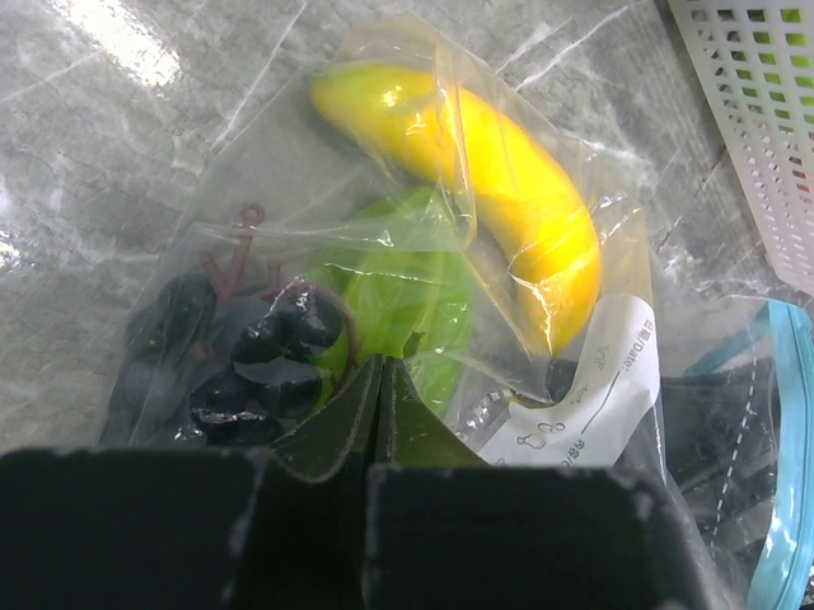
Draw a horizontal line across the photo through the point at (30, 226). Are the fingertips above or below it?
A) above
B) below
B
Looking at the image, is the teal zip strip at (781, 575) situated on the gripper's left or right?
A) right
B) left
A
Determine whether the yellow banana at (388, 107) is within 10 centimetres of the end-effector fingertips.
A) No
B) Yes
B
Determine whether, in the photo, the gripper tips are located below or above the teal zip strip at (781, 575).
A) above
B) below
A
